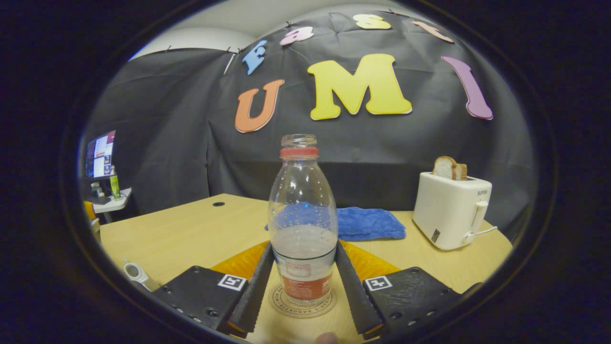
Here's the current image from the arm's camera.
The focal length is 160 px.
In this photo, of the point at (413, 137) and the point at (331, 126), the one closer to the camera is the point at (413, 137).
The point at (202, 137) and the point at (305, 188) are 1.05 meters apart.
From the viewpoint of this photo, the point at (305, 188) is 0.11 meters away.
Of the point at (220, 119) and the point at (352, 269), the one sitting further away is the point at (220, 119).
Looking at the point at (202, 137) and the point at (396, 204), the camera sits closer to the point at (396, 204).
